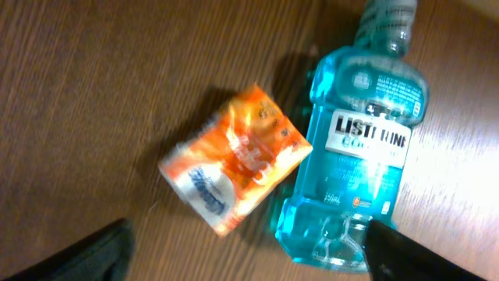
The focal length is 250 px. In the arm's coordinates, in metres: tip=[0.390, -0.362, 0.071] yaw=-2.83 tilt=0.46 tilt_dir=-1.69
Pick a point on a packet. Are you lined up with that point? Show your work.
Packet: at (224, 168)
Where the gripper would land: (228, 198)
Offset right in the picture ≈ -0.003 m
Offset up in the picture ≈ 0.018 m
Picture right, in the arm's axes = (cos(yaw), sin(yaw)) = (cos(-2.83), sin(-2.83)) = (-0.952, -0.307)
Picture up, in the arm's axes = (-sin(yaw), cos(yaw)) = (0.307, -0.952)
Move = offset right × picture right + offset up × picture up = -0.003 × (-0.952, -0.307) + 0.018 × (0.307, -0.952) = (0.008, -0.016) m
New position = tip + move = (0.390, -0.362) + (0.008, -0.016) = (0.398, -0.378) m
Length of the move = √(0.008² + (-0.016)²) = 0.018 m
Lined up (within 0.02 m)? 0.018 < 0.02, so yes
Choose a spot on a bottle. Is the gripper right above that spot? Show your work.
Bottle: at (369, 92)
Where the gripper would land: (228, 198)
Offset right in the picture ≈ 0.080 m
Offset up in the picture ≈ 0.062 m
Picture right, in the arm's axes = (cos(yaw), sin(yaw)) = (cos(-2.83), sin(-2.83)) = (-0.952, -0.307)
Picture up, in the arm's axes = (-sin(yaw), cos(yaw)) = (0.307, -0.952)
Move = offset right × picture right + offset up × picture up = 0.080 × (-0.952, -0.307) + 0.062 × (0.307, -0.952) = (-0.057, -0.084) m
New position = tip + move = (0.390, -0.362) + (-0.057, -0.084) = (0.333, -0.446) m
Length of the move = √((-0.057)² + (-0.084)²) = 0.102 m
Lined up (within 0.02 m)? 0.102 ≥ 0.02, so no
